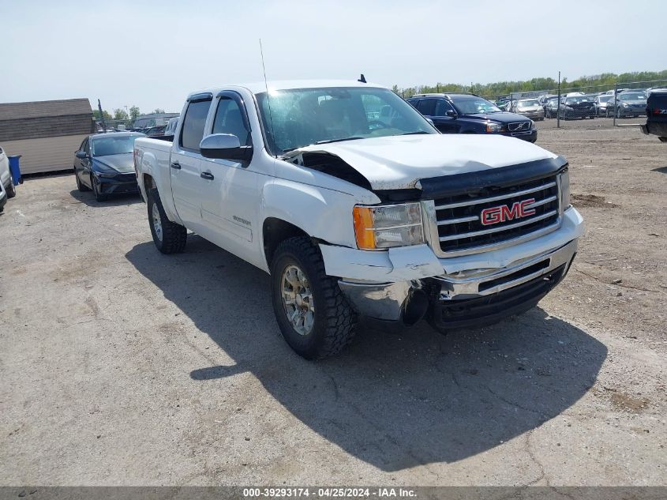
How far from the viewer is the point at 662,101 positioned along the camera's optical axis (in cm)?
1075

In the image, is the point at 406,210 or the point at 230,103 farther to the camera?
the point at 230,103

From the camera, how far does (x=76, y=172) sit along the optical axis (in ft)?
48.4

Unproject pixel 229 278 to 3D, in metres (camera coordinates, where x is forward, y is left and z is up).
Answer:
(6.25, 1.18, -0.32)

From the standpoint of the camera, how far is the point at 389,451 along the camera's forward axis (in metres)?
3.04

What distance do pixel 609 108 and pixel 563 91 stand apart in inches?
440

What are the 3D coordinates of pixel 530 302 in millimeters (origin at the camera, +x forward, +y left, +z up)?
(3742, -1338, -353)

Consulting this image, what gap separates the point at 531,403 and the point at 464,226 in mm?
1159

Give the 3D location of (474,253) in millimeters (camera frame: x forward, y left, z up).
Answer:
(3449, -878, -20)

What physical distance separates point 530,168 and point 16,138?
922 inches

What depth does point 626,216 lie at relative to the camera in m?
7.30

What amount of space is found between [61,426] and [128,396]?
0.46 m

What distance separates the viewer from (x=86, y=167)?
1339 cm

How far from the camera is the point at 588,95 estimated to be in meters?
32.5

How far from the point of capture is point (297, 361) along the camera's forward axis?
13.6 ft

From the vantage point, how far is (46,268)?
23.9 ft

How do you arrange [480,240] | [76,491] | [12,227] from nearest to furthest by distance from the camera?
[76,491] → [480,240] → [12,227]

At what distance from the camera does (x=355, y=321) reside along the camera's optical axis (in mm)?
3812

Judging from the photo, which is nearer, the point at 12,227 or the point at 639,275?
the point at 639,275

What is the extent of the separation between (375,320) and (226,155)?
1889 millimetres

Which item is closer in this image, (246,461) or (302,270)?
(246,461)

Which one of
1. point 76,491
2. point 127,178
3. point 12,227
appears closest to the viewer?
point 76,491

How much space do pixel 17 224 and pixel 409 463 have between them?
10.4m
